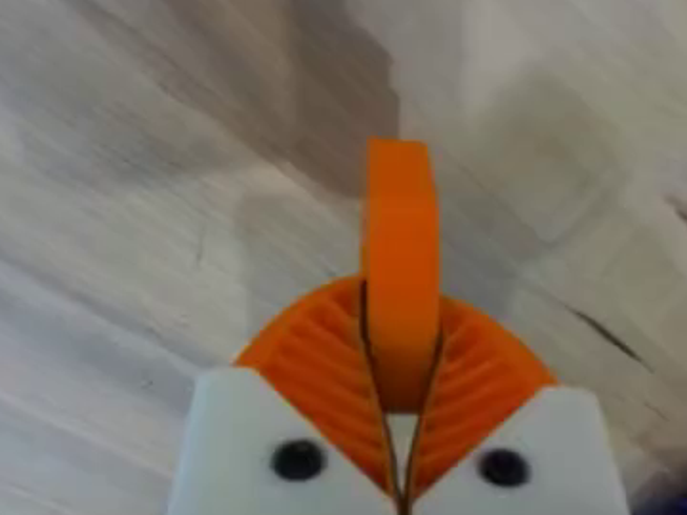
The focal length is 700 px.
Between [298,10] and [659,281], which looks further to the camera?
[659,281]

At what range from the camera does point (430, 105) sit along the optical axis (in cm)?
26.0

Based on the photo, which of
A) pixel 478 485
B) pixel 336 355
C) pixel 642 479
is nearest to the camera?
pixel 478 485

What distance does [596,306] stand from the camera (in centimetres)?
31.5

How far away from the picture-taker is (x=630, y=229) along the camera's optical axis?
0.299m

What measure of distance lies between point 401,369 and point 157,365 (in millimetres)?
146

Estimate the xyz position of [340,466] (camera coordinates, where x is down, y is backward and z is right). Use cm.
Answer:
(4.3, -14.1, 0.0)

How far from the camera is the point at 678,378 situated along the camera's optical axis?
34.5cm

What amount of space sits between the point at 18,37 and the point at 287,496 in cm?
17.6

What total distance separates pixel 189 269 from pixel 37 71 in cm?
8.6

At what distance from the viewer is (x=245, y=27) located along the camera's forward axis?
0.780 ft

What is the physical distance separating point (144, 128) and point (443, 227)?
12.0 centimetres

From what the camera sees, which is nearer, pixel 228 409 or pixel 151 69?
pixel 228 409

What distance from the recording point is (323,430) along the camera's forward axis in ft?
0.517

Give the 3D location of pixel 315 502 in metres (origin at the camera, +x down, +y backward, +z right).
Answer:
(0.047, -0.131, -0.005)

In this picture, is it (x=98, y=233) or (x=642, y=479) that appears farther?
(x=642, y=479)

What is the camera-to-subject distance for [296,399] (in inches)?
6.46

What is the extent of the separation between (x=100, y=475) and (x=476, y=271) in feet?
0.620

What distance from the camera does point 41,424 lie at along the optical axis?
29.8cm

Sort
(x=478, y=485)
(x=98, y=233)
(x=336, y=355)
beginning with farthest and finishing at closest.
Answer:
(x=98, y=233) → (x=336, y=355) → (x=478, y=485)

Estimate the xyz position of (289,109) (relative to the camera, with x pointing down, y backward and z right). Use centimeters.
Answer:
(-5.3, -25.3, -1.9)

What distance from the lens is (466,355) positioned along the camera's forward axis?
0.577 feet

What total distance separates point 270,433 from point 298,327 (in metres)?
0.037
